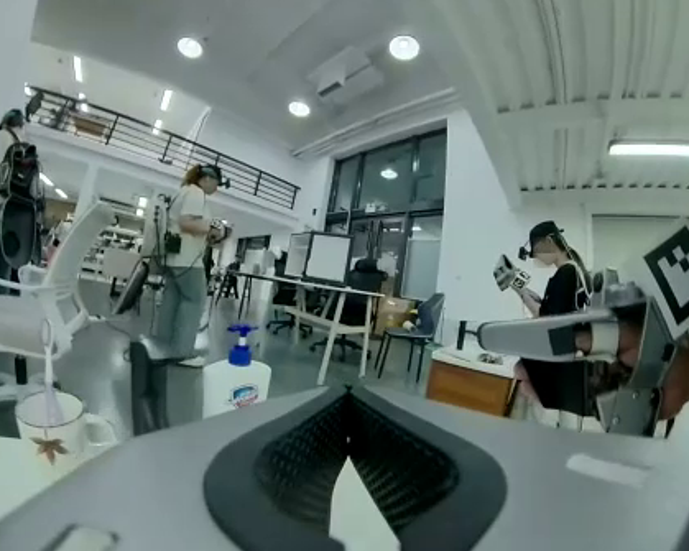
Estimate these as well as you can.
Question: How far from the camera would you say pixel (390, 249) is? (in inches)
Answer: 206.2 in or so.

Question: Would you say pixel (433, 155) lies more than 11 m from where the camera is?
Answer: nope

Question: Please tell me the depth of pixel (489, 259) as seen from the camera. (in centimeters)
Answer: It's 359.0 cm away.

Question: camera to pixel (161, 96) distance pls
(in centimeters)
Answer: Its depth is about 414.1 cm.

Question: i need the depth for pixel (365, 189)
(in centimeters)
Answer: 586.0 cm.

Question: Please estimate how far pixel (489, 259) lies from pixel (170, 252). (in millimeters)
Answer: The distance is about 4045 mm.

